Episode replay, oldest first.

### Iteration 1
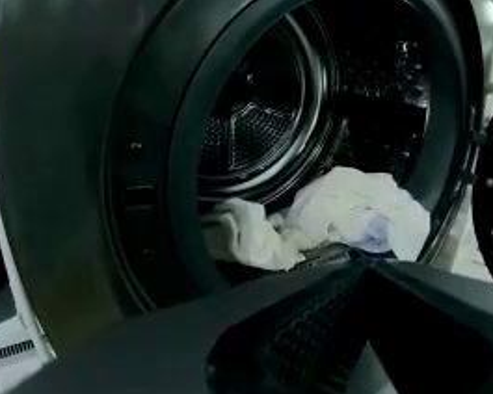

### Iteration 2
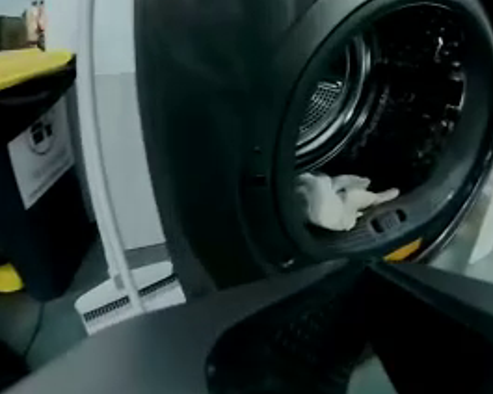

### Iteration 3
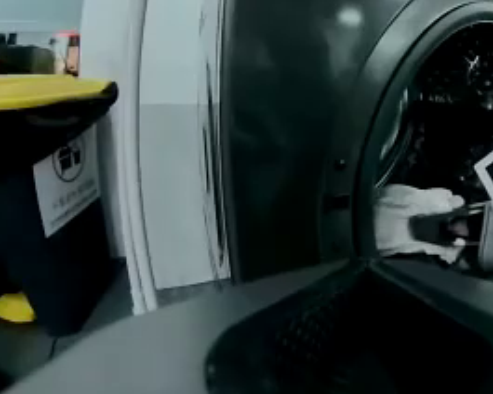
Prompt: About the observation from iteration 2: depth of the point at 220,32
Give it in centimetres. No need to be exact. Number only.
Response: 18

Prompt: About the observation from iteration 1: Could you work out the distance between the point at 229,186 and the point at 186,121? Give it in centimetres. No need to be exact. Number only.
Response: 55

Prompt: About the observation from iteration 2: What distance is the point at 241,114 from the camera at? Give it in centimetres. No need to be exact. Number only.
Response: 21

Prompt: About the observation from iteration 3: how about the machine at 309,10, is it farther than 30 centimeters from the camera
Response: no

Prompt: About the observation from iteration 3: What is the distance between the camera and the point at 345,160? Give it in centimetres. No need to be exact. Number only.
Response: 20

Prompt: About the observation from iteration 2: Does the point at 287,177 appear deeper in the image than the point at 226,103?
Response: yes

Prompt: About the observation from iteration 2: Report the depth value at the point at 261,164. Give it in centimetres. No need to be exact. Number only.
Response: 25

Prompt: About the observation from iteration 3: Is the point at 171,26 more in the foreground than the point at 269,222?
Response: no

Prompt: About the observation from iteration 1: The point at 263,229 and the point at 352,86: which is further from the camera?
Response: point at 352,86

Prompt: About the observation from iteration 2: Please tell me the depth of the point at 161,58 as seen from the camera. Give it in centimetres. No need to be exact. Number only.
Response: 18

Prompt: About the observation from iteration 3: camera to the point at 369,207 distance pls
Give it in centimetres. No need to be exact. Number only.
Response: 22

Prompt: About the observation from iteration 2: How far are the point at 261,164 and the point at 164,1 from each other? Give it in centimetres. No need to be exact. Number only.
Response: 15

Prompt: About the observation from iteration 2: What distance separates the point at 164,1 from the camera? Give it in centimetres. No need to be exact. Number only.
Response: 16

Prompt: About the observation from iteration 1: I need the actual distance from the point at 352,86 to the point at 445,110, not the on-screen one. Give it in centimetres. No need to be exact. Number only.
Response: 33

